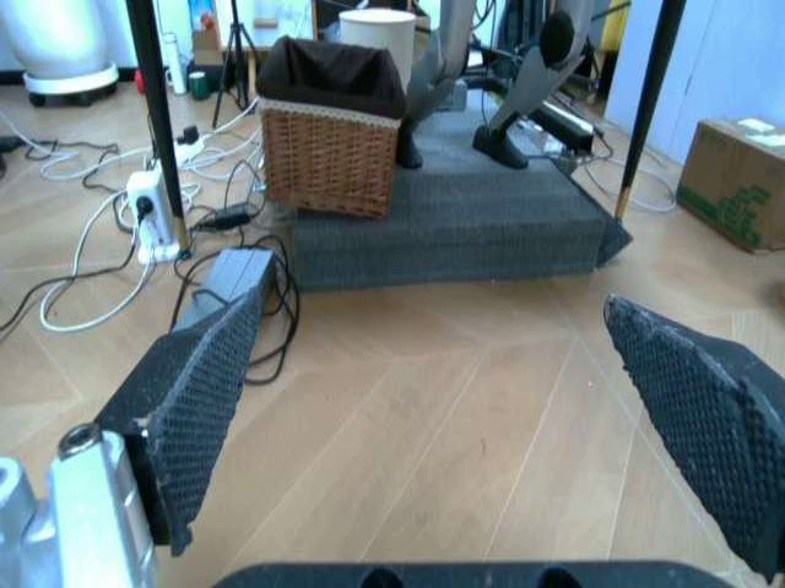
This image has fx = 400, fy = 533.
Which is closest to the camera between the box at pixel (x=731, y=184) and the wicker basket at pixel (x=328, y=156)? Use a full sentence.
The nearer to the camera, of the box at pixel (x=731, y=184) and the wicker basket at pixel (x=328, y=156), is the wicker basket.

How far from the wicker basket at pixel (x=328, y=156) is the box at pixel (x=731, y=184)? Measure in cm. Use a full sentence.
The box at pixel (x=731, y=184) and the wicker basket at pixel (x=328, y=156) are 117.9 cm apart.

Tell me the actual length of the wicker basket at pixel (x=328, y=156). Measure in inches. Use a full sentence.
End to end, the wicker basket at pixel (x=328, y=156) spans about 11.3 in.

